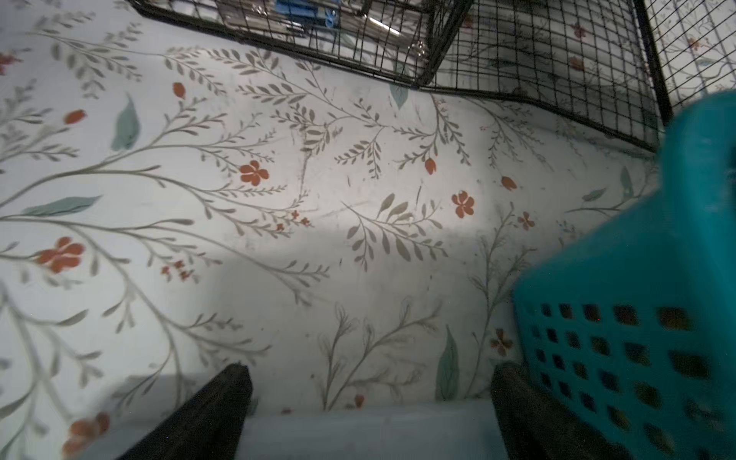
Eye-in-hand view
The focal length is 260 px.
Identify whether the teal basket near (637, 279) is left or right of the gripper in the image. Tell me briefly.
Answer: In this image, the teal basket near (637, 279) sits on the gripper's right.
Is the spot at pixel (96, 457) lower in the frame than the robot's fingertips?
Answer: Yes.
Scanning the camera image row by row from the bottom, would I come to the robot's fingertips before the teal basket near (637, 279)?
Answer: Yes.
